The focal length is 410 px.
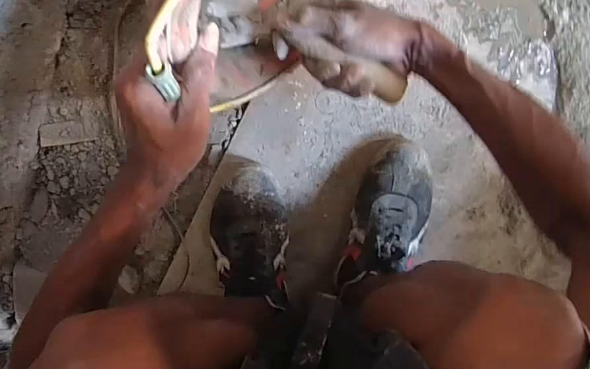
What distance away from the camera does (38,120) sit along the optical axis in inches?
19.51

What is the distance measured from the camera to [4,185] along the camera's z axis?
1.672 feet

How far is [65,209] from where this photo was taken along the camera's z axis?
0.574 m

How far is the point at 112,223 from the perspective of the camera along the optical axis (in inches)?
11.16

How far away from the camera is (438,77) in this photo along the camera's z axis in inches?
13.18

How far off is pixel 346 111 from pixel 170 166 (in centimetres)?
28.5

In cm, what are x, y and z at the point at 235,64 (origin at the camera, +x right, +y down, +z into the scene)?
(-5.7, -11.6, 37.9)

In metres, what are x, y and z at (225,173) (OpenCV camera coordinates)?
(-0.092, -0.014, 0.540)

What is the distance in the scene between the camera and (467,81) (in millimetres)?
317

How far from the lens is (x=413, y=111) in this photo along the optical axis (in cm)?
50.6

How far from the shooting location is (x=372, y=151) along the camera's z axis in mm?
527

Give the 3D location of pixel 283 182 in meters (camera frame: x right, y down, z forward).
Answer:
(-0.015, -0.003, 0.546)

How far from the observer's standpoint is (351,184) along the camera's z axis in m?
0.547

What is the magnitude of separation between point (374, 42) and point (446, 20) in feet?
0.668
